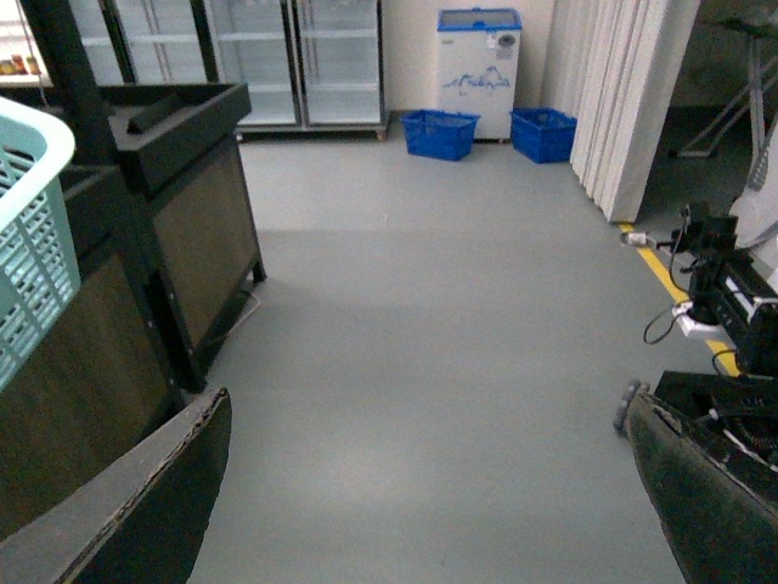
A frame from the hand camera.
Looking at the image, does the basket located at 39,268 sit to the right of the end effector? no
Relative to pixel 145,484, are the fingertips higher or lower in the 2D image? In the 2D image, the fingertips appear higher than pixel 145,484.
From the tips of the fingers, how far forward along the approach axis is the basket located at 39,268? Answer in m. Roughly 0.246 meters ahead of the tips.
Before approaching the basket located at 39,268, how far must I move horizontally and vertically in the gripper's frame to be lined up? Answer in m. Move 0.272 meters to the left and 0.091 meters down.
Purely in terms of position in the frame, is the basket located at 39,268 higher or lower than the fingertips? The basket located at 39,268 is higher in the frame.
